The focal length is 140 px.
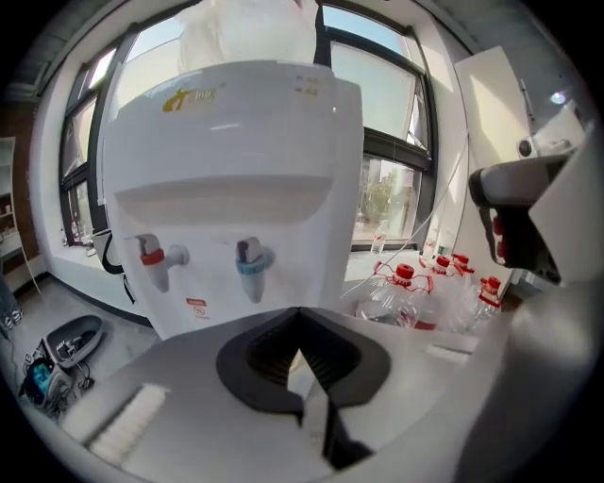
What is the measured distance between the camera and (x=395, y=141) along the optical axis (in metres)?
0.679

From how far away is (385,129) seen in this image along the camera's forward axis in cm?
75.2

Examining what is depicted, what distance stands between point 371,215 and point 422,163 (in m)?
0.559

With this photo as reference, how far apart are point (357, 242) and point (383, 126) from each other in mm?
836

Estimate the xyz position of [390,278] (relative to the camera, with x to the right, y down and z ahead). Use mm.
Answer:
(322, 140, 455)

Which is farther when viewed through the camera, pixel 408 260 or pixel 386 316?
pixel 408 260

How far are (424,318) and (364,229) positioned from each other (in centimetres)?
64.6

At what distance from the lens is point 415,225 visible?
3.109 feet

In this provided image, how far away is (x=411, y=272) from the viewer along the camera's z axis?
408 millimetres

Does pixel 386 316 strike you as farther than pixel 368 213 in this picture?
No

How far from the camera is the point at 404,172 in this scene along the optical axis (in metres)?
0.833

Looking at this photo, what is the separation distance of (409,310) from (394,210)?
747 millimetres

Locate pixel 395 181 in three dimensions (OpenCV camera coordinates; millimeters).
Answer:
(665, -411, 849)

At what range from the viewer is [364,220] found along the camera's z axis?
0.913 m

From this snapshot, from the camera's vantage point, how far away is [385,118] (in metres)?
0.713

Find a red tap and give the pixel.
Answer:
[152,256]

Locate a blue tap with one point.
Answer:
(252, 259)

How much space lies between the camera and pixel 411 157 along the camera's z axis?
73.3 cm
